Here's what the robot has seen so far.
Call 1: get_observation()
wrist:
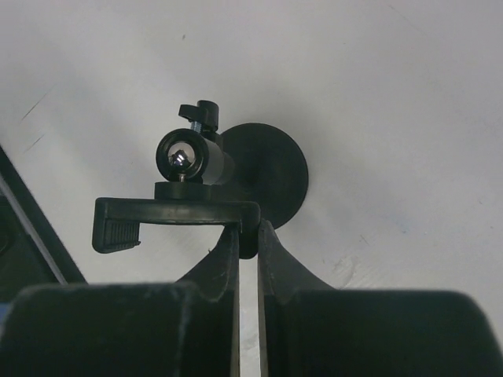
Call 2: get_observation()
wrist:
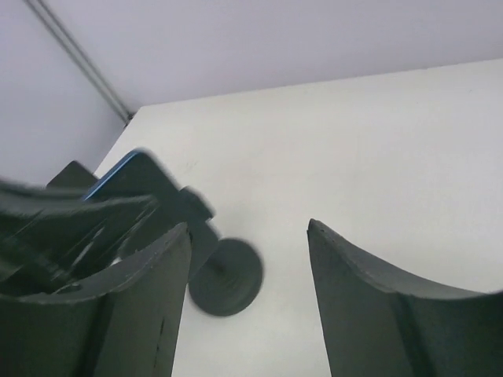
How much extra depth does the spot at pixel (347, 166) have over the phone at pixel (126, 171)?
25.5 centimetres

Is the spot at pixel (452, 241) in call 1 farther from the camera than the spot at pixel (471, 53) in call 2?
Nope

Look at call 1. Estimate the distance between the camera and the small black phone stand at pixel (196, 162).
14.7 centimetres

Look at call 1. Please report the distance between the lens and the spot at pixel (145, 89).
36.2 centimetres

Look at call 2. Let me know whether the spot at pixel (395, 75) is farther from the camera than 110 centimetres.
Nope

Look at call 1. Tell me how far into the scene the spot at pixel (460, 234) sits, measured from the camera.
27.3 centimetres

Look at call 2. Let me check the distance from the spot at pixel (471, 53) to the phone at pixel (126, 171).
60.4 centimetres

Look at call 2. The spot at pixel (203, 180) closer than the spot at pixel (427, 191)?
Nope

